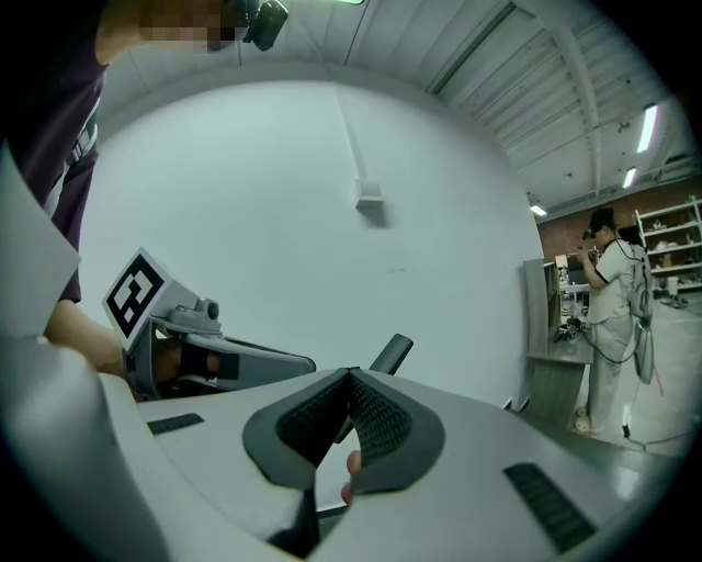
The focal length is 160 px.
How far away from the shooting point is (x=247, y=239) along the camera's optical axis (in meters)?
0.423

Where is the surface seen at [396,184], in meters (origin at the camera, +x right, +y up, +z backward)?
(0.174, 0.378, -0.587)

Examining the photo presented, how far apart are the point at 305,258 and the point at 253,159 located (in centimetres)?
40.0

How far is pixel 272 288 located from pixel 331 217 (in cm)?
27.9

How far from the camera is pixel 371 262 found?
0.529m

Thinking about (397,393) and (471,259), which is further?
(471,259)

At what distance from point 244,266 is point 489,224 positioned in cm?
115.0

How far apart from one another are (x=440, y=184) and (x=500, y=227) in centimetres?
50.8

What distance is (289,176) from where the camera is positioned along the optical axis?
0.470 metres

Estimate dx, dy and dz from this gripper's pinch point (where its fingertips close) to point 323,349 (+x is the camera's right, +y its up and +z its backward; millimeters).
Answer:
(-78, -147, -349)

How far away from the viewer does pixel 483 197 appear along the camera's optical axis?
0.753 meters

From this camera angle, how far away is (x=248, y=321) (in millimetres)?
406

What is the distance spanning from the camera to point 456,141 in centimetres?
76.2

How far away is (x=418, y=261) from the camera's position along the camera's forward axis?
582 mm

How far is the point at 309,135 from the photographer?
0.500 m

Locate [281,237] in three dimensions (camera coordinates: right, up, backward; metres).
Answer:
(-0.207, 0.126, -0.453)

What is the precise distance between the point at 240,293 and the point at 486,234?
1104 mm

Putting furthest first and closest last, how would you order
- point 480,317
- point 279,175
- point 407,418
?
point 480,317 → point 279,175 → point 407,418

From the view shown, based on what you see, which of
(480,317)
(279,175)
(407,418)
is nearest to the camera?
(407,418)

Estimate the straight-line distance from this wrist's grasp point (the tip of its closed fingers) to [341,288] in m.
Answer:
0.388

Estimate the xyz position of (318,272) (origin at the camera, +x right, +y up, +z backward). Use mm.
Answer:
(-99, 24, -478)

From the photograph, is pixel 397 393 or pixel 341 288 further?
pixel 341 288

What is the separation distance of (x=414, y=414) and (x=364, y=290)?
461 millimetres

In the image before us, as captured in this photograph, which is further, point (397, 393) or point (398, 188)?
point (398, 188)

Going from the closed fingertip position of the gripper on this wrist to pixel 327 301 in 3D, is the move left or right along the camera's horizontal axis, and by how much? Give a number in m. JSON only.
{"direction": "left", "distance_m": 0.066}

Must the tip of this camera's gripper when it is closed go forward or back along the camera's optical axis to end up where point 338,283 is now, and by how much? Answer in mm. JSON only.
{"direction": "forward", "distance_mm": 385}

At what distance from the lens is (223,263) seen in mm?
397
